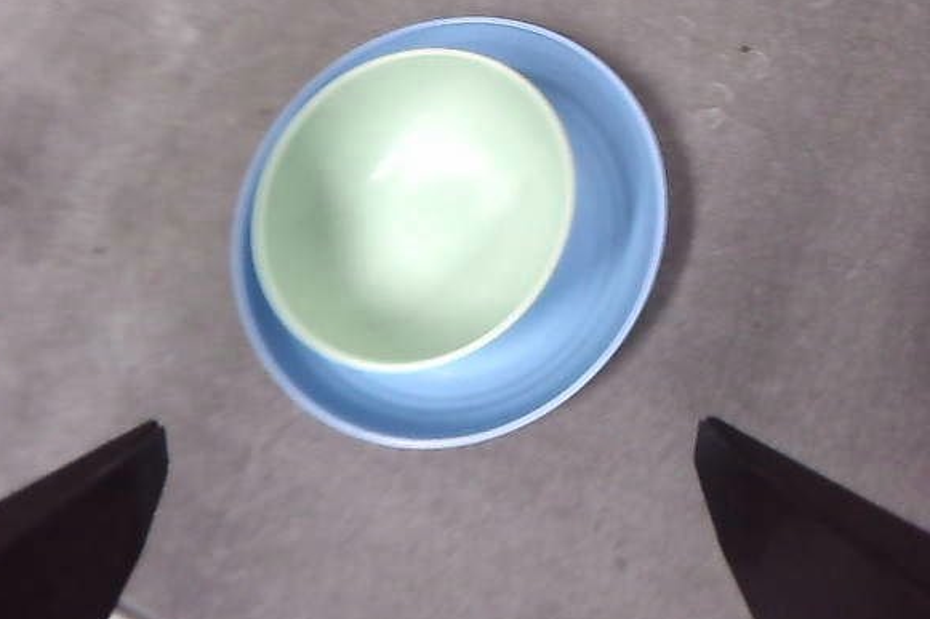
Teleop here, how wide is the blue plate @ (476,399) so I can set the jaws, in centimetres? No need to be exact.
Approx. 20 centimetres

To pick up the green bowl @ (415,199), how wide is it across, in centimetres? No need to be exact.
Approx. 14 centimetres

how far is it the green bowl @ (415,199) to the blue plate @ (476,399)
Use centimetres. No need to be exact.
Approx. 10 centimetres

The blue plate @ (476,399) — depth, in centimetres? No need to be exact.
Approx. 32 centimetres

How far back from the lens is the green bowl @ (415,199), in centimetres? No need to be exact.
Approx. 35 centimetres

